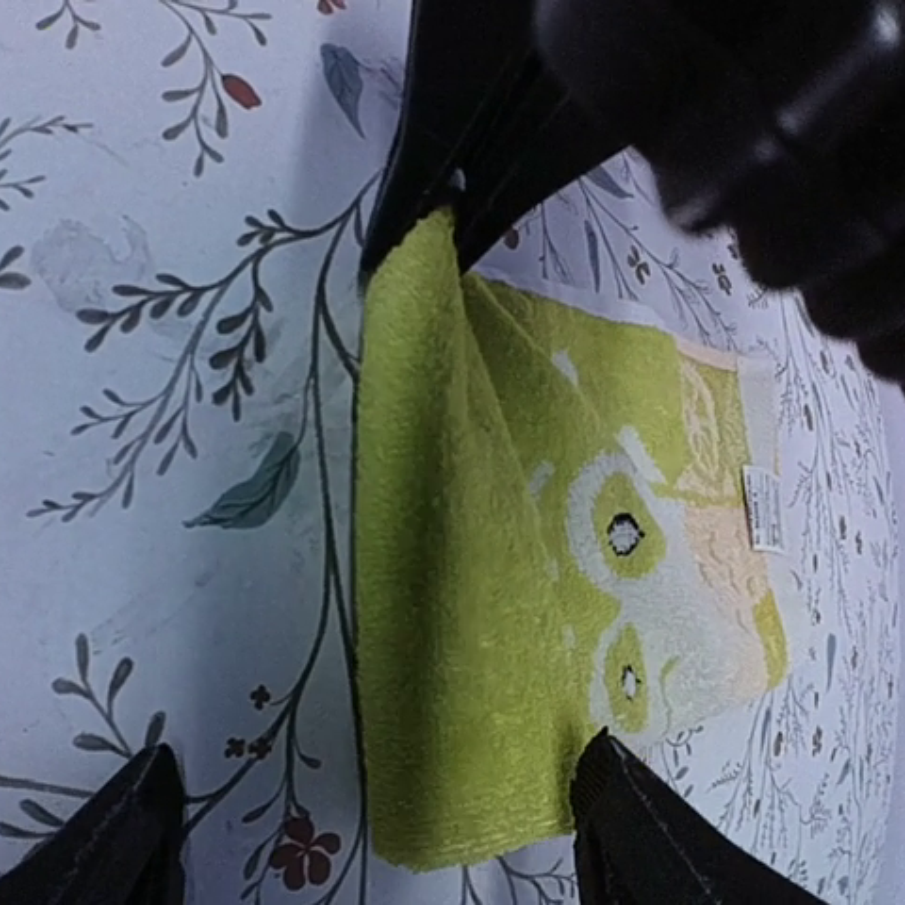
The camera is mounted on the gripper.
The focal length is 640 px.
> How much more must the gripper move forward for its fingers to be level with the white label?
0.122 m
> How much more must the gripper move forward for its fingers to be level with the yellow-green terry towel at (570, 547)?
0.054 m
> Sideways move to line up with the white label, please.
0.151 m to the right
